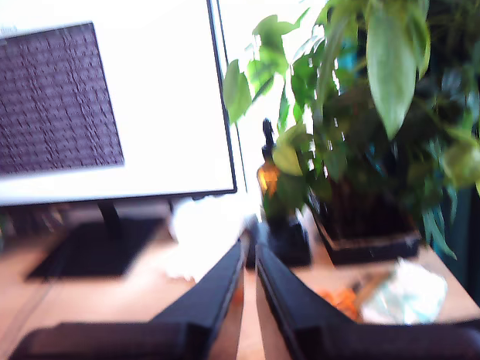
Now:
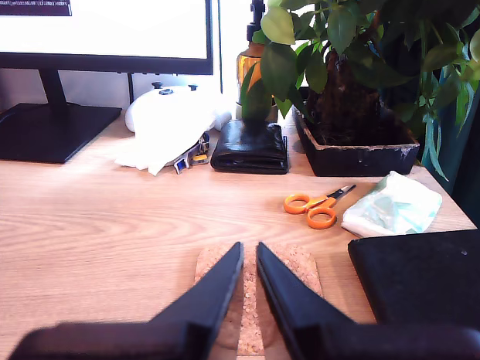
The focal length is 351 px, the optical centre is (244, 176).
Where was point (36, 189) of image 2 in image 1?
[107, 308]
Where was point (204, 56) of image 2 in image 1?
[231, 184]
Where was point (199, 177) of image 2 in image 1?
hidden
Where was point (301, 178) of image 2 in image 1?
[323, 273]
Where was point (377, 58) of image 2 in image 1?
[370, 171]
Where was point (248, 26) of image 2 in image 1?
[263, 150]
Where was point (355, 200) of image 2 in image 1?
[373, 292]
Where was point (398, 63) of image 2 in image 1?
[388, 171]
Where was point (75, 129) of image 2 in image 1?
[129, 244]
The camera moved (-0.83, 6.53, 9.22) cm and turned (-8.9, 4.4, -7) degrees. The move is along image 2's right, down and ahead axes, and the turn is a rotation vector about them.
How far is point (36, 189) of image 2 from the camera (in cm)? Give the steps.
Match in image 1: (107, 308)
Lens distortion: small
Corrected for the turn = (107, 308) rotated by (8.9, -4.4, 7) degrees = (70, 233)
Parallax in y = 233 - 189 = 44 px
Pixels from centre = 233 - 176 = 57 px
Depth = (focal length * move down - pixels from centre * move ahead) / parallax = (351 * 6.53 - 57 * 9.22) / 44 = (2292.03 - 525.54) / 44 = 1766.49 / 44 = 40.1 cm
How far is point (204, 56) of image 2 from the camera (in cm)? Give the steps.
Match in image 1: (231, 184)
Lens distortion: small
Corrected for the turn = (231, 184) rotated by (8.9, -4.4, 7) degrees = (206, 126)
Parallax in y = 126 - 56 = 70 px
Pixels from centre = 126 - 176 = -50 px
Depth = (focal length * move down - pixels from centre * move ahead) / parallax = (351 * 6.53 - (-50) * 9.22) / 70 = (2292.03 - (-461)) / 70 = 2753.03 / 70 = 39.3 cm
